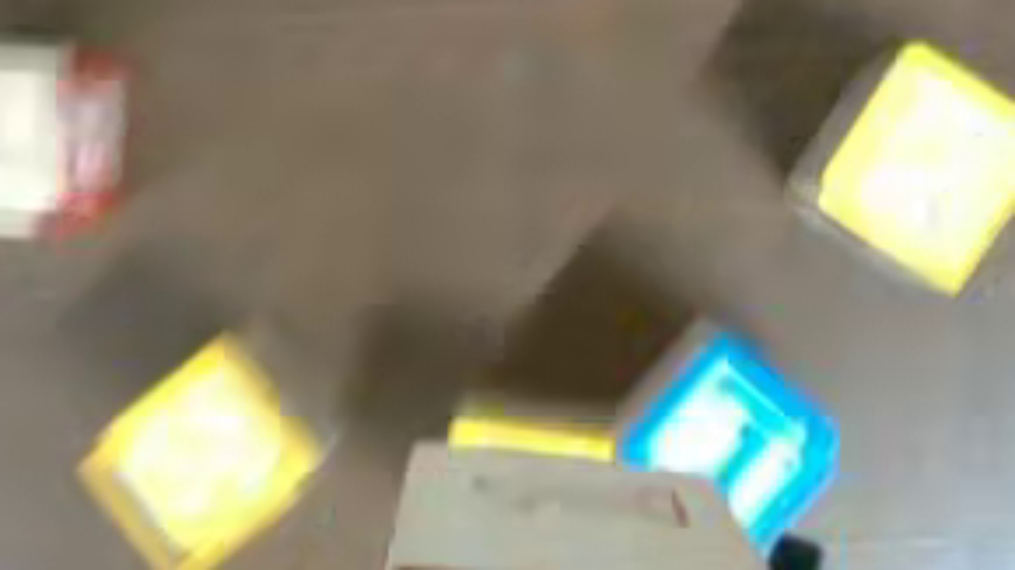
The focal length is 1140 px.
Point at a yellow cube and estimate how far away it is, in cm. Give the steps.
Position in the image: (918, 176)
Endpoints: (870, 243), (981, 81)
Size in the image = sqrt((981 - 870)^2 + (243 - 81)^2) = 196 px
Real size ≈ 3.4 cm
Depth = focal length * real size / size in the image = 1140 * 3.4 / 196 = 19.8 cm
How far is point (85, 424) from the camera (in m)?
0.243
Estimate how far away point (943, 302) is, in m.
0.234
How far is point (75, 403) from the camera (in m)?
0.243
